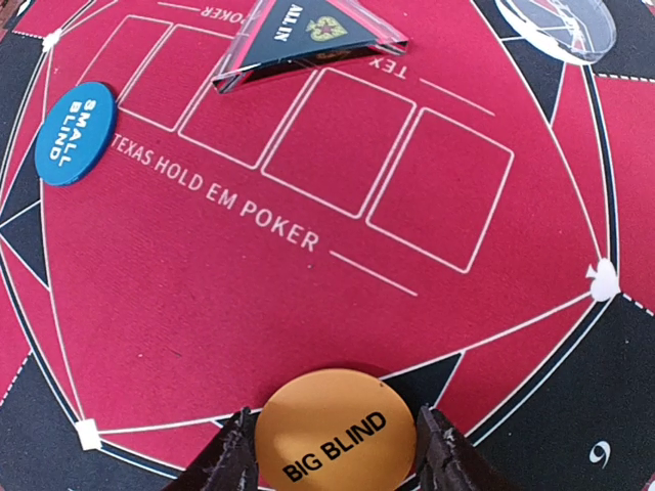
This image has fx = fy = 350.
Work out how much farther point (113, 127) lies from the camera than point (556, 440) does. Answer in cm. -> It's 2.5 centimetres deeper.
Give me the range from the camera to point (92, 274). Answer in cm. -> It's 10.8 centimetres away.
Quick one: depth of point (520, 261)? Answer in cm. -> About 9.9 centimetres.
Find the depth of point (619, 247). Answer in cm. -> It's about 9.7 centimetres away.
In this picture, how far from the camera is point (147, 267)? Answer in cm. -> Its depth is about 10.7 centimetres.
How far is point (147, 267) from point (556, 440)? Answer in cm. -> About 15.4 centimetres apart.
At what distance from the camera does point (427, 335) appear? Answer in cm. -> Roughly 9.8 centimetres.
